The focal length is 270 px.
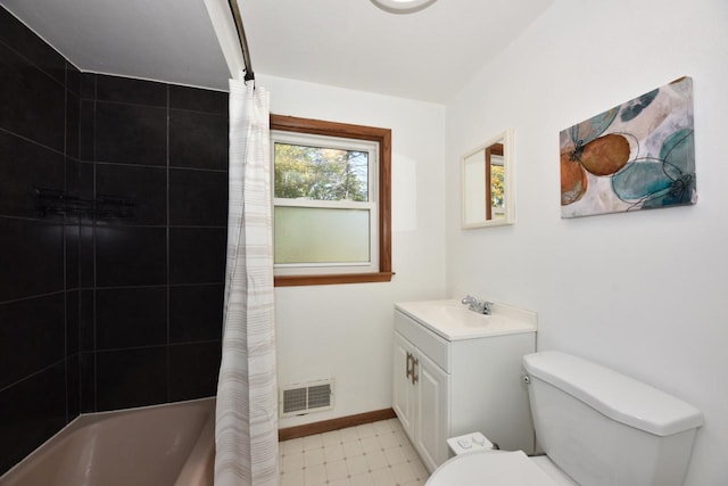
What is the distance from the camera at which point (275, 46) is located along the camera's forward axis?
4.76 ft

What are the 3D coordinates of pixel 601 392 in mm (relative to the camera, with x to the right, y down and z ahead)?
(727, 457, 835)

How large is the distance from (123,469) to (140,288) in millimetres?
878

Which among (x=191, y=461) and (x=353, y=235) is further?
(x=353, y=235)

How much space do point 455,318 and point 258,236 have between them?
1.19 m

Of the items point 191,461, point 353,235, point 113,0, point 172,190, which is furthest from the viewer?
point 353,235

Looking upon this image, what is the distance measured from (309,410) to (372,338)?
596mm

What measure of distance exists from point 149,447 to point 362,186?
1923 millimetres

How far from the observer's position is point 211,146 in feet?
5.24

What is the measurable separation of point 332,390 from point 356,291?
0.66 meters

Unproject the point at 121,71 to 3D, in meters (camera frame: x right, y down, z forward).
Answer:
(-1.26, -0.89, 1.42)

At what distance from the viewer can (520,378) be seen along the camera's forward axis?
4.16ft

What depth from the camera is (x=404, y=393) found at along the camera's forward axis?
5.40ft

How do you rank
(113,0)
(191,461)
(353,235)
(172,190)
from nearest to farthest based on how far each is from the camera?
(113,0) → (191,461) → (172,190) → (353,235)

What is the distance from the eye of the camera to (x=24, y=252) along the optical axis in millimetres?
1137

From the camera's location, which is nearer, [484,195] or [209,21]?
[209,21]

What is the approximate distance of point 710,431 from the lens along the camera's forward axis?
2.45ft

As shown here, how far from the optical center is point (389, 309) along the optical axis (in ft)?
6.23

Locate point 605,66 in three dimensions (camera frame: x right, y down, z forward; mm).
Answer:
(888, -648, 1001)

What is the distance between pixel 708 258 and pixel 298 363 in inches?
72.3

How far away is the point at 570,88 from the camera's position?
1.13 metres

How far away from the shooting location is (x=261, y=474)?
3.97 feet

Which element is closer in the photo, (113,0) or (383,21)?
(113,0)
